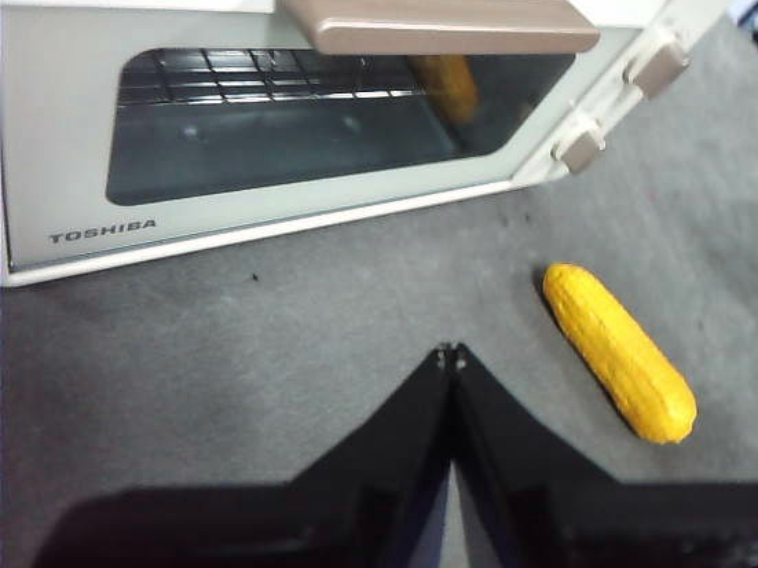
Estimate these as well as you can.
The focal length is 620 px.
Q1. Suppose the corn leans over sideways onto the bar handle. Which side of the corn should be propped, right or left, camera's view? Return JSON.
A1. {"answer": "left"}

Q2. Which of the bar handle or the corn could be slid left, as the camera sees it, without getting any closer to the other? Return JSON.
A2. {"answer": "the bar handle"}

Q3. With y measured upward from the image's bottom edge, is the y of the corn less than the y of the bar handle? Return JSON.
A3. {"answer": "yes"}

